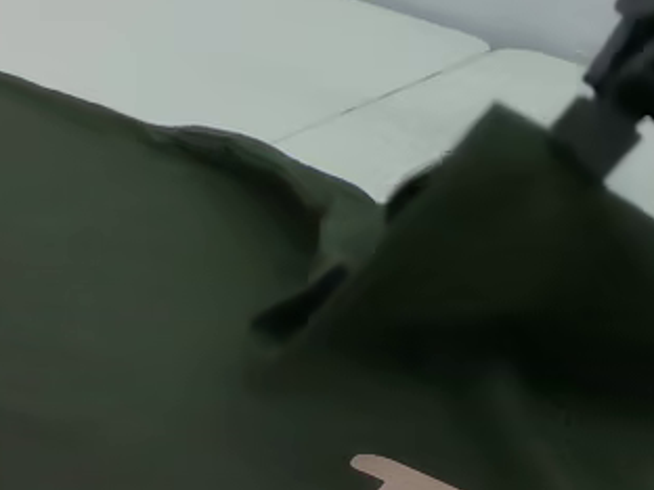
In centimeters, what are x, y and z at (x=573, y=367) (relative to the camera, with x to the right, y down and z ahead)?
(9.4, 4.7, 49.5)

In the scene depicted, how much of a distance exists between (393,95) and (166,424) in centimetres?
38.4

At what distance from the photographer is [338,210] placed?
0.60 meters

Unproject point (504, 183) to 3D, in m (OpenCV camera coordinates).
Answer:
(0.064, -0.022, 0.459)

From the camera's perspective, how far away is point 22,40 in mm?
768

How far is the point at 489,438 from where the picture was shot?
0.46 m

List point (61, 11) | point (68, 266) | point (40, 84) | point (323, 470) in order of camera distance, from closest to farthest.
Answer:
point (323, 470), point (68, 266), point (40, 84), point (61, 11)

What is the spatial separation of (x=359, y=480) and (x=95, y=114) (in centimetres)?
31.1

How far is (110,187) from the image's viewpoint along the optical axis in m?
0.59

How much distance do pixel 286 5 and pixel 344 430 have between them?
0.53 metres

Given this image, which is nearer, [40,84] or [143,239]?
[143,239]

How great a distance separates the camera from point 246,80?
762mm

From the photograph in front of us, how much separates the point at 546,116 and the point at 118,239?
33.0 cm

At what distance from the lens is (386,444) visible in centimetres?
44.4

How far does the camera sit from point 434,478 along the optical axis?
1.415ft

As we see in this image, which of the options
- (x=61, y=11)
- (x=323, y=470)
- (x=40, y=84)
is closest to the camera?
(x=323, y=470)

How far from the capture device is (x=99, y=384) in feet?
1.48

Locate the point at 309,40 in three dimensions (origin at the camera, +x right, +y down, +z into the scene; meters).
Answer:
(-0.012, -0.138, 0.852)

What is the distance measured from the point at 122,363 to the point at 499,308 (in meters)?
0.14

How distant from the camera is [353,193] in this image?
0.62 m

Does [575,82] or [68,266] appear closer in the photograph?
[68,266]

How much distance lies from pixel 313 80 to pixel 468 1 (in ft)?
0.66
